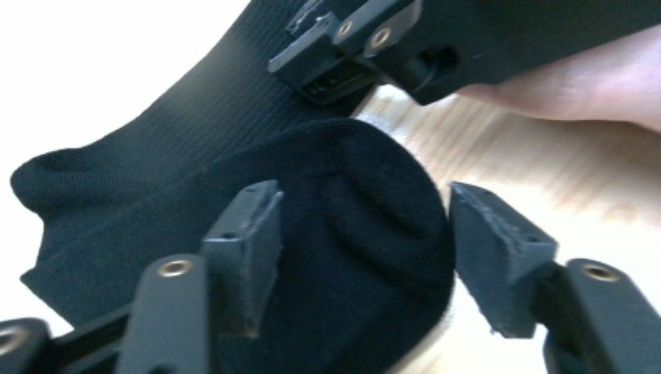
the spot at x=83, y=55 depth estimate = 16.2 cm
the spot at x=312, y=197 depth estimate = 10.6 cm
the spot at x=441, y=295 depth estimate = 10.4 cm
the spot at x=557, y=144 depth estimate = 12.8 cm
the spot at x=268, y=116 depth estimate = 13.8 cm
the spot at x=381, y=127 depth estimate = 13.6 cm
